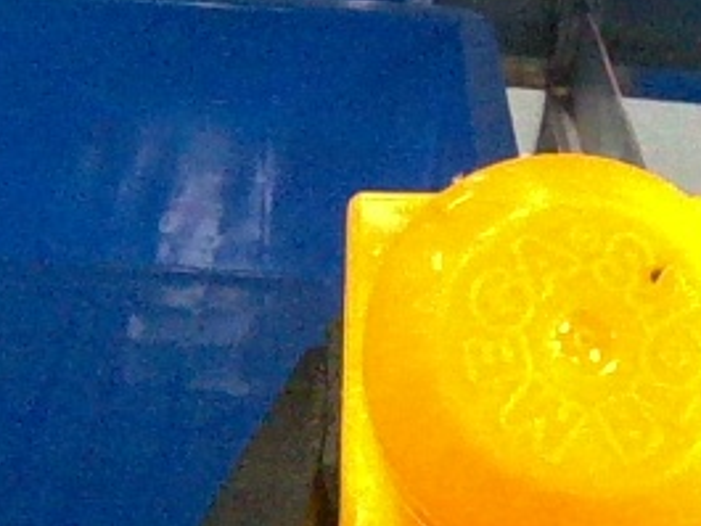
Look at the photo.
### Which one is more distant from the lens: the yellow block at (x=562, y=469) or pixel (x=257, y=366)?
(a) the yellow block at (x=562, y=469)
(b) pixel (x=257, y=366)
b

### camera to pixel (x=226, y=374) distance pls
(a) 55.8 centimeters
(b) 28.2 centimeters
a

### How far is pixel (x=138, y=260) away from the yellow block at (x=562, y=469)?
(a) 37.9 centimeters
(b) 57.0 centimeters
b

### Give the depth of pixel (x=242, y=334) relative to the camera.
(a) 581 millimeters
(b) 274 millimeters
a

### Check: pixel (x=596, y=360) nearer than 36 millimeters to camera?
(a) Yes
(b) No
b

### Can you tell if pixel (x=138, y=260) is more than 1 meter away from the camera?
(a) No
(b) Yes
a

